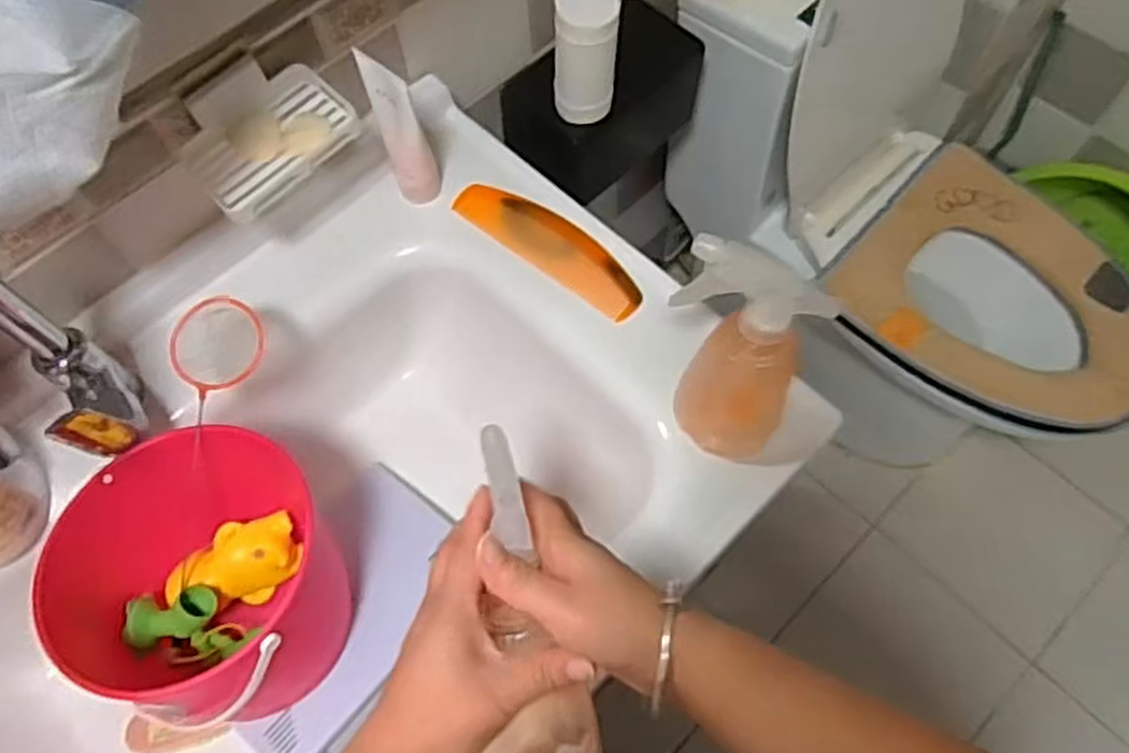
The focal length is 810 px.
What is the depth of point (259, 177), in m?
0.620
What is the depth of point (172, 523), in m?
0.532
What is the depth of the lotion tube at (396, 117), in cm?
68.9
